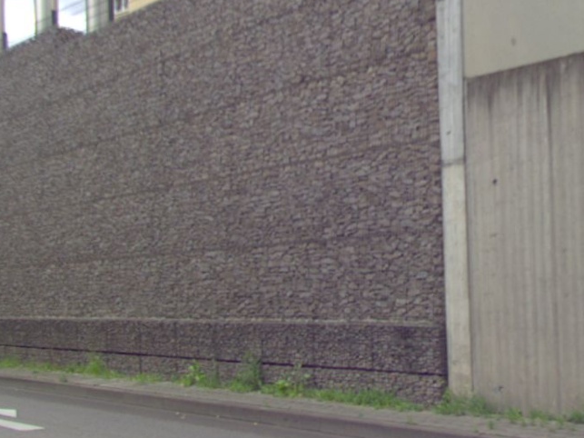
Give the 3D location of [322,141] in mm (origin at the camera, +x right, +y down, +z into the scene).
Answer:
(394, -908, 11128)

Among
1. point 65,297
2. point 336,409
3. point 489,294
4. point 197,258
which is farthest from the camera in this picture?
point 65,297

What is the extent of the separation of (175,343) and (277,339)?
230 centimetres

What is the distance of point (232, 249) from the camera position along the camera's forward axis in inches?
488

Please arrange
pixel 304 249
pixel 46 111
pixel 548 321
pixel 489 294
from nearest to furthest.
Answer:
1. pixel 548 321
2. pixel 489 294
3. pixel 304 249
4. pixel 46 111

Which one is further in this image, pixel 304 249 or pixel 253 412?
pixel 304 249

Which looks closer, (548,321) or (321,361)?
(548,321)

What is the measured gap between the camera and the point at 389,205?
10145 millimetres

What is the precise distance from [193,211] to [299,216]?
2476mm

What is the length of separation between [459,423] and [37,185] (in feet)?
38.0

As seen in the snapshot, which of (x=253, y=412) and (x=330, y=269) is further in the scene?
(x=330, y=269)

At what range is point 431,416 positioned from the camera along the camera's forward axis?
28.5ft

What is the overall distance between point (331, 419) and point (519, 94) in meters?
3.57

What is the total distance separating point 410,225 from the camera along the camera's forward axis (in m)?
9.78

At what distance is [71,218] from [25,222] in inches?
75.8

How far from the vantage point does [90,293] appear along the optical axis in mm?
15412

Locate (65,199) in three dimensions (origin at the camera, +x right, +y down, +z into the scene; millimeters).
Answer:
(-3967, -308, 16579)

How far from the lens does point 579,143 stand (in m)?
7.87

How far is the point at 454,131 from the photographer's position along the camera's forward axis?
899 cm

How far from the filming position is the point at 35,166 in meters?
17.6

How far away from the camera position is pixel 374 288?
10.1 metres

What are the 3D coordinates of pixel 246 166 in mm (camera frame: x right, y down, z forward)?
(-583, -673, 12356)

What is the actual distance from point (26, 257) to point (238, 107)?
691cm
